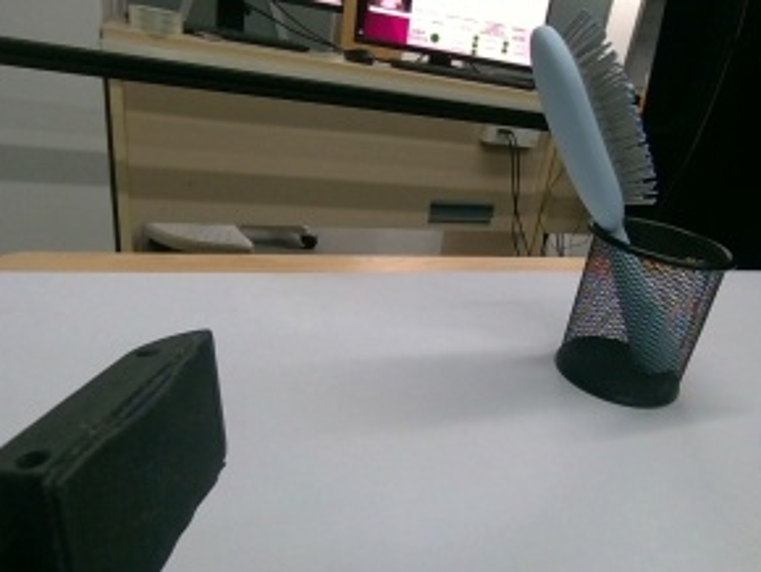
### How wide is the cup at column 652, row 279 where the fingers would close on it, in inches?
Width-wise, the cup at column 652, row 279 comes in at 3 in.

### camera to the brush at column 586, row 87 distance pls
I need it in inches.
The camera sees the brush at column 586, row 87 at a depth of 11 in.

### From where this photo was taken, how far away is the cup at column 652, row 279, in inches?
Relative to the camera, the cup at column 652, row 279 sits at a depth of 13 in.

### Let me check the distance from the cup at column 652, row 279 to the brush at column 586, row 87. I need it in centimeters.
The brush at column 586, row 87 lies at a distance from the cup at column 652, row 279 of about 11 cm.

